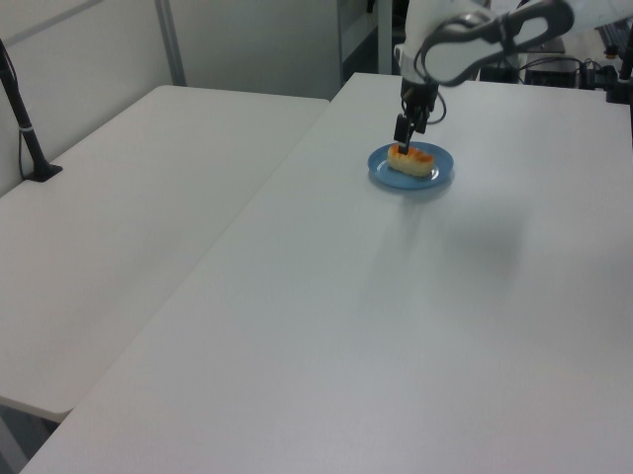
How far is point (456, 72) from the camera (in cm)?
101.9
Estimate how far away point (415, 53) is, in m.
1.14
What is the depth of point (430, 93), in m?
1.20
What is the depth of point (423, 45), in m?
1.05
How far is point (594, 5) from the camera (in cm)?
89.4
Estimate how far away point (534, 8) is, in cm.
91.5
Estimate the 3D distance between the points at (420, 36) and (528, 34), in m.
0.23
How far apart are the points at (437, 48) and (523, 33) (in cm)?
14.0
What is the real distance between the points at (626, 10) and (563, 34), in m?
0.09
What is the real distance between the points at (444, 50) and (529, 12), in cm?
14.4
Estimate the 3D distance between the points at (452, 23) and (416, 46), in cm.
10.2
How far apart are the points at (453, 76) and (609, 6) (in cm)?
25.1
